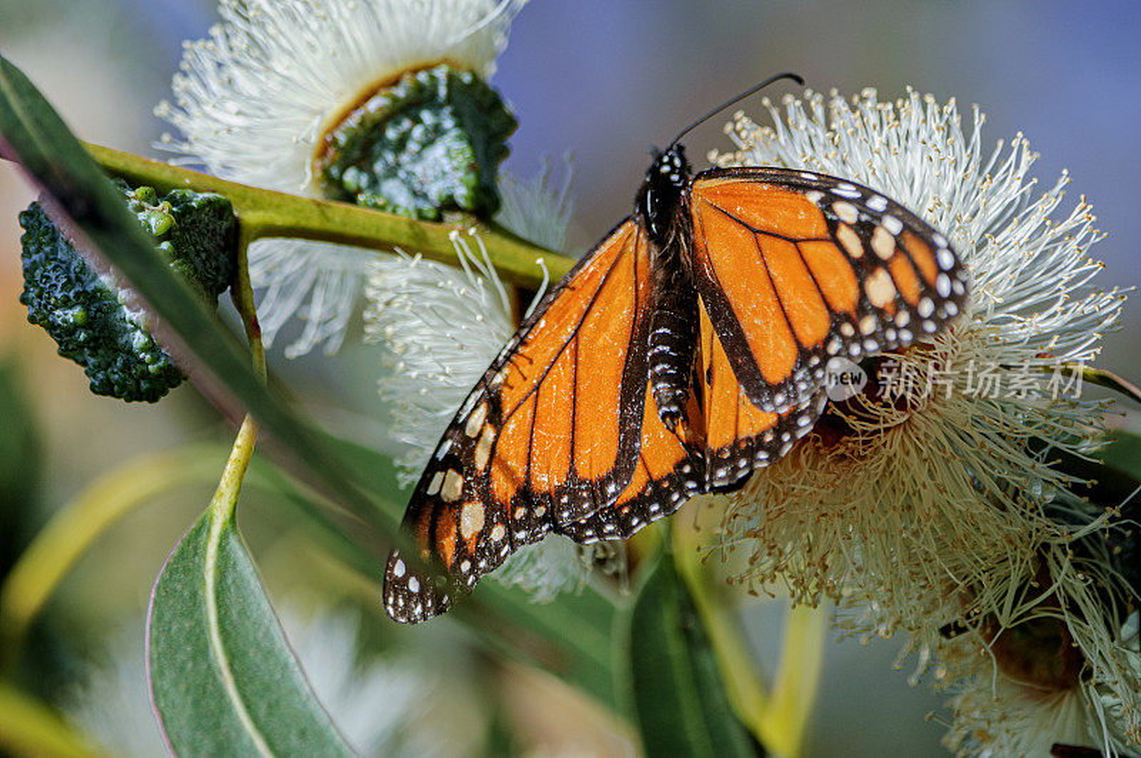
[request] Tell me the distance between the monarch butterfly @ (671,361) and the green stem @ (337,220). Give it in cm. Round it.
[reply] 4 cm
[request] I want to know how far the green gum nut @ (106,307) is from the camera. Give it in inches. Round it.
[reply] 6 in
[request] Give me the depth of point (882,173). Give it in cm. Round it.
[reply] 18 cm
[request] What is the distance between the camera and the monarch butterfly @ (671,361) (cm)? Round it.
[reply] 17 cm
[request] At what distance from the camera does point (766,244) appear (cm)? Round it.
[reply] 16 cm
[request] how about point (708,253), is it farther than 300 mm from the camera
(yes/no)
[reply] no
